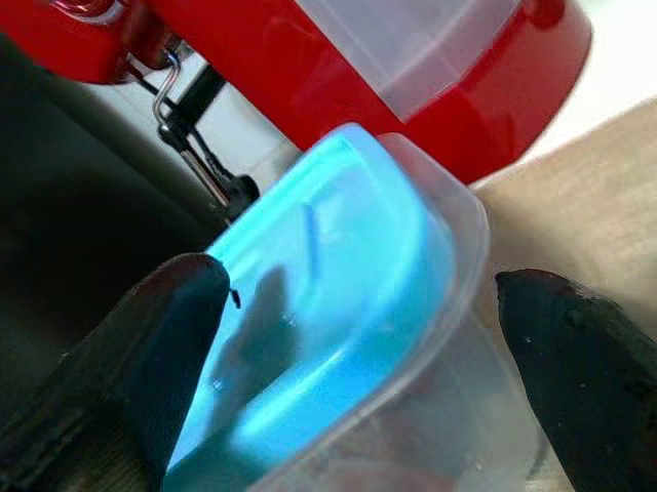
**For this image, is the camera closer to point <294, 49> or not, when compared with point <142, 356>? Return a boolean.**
False

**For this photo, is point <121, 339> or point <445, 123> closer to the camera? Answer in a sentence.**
In the depth comparison of point <121, 339> and point <445, 123>, the closer one is point <121, 339>.

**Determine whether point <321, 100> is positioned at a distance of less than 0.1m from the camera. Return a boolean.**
False

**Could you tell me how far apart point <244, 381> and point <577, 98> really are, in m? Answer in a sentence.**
The real-world distance between point <244, 381> and point <577, 98> is approximately 0.223m.

